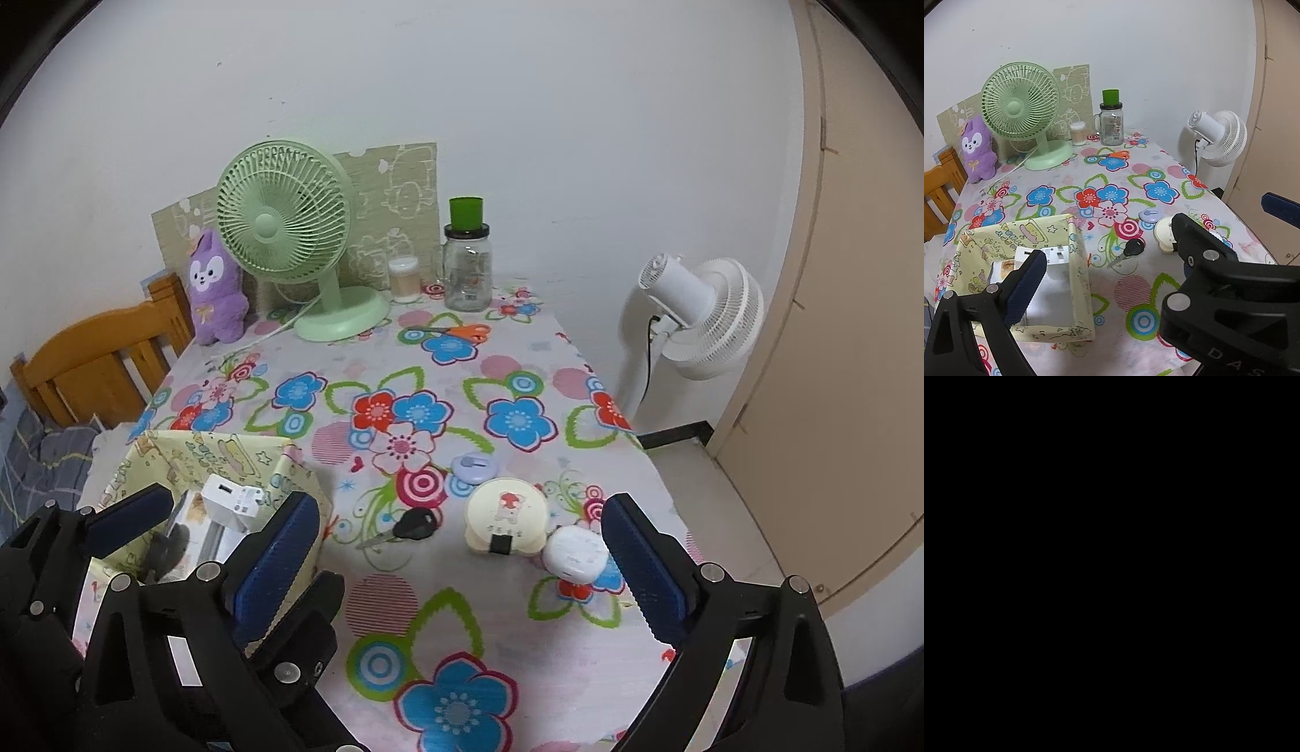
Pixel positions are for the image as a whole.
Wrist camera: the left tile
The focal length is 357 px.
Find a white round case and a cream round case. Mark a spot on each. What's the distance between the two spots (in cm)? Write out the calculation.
White round case: at (573, 556), depth ≈ 25.2 cm
Cream round case: at (506, 514), depth ≈ 29.8 cm
Offset in the image plane ≈ 5.4 cm
Depth offset = 29.8 - 25.2 = 4.6 cm
Total distance = √(offset in the image plane² + depth offset²) = √(5.4² + 4.6²) = 7.1 cm
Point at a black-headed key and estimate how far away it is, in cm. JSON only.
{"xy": [413, 526], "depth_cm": 29.6}
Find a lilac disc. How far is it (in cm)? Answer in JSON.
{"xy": [475, 467], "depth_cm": 33.7}
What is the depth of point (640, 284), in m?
0.652
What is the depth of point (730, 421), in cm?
108.1
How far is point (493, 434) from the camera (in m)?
0.379
